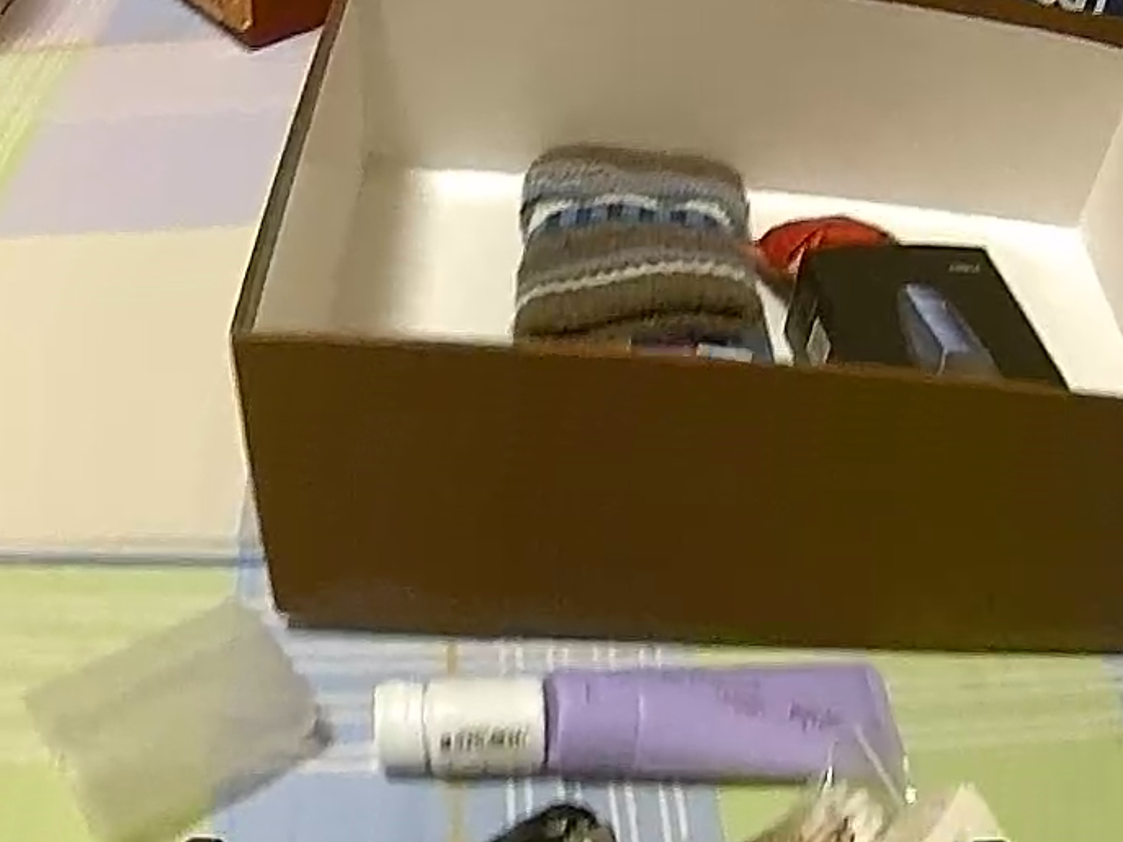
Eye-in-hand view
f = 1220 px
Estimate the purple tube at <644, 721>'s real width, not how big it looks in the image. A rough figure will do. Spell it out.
Thirty-one millimetres.

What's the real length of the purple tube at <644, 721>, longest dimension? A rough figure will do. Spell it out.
One hundred fifty-four millimetres.

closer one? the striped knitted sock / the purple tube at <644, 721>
The purple tube.

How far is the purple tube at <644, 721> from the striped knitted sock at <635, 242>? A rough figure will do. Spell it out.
One hundred eighty-two millimetres.

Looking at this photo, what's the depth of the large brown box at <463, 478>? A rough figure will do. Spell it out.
Three hundred eighteen millimetres.

